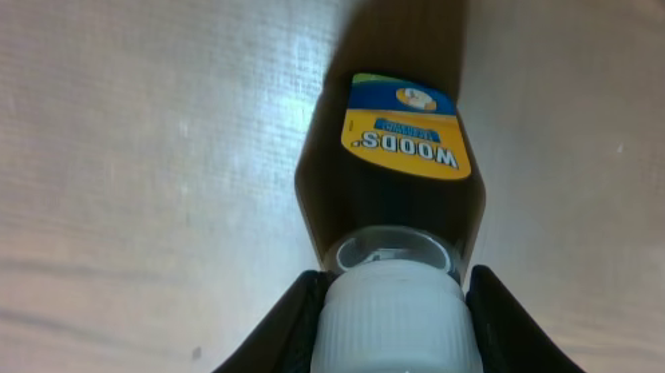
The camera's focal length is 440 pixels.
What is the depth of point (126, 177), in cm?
18.7
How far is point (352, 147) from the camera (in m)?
0.109
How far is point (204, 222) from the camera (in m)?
0.200
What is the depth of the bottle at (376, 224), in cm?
10.4
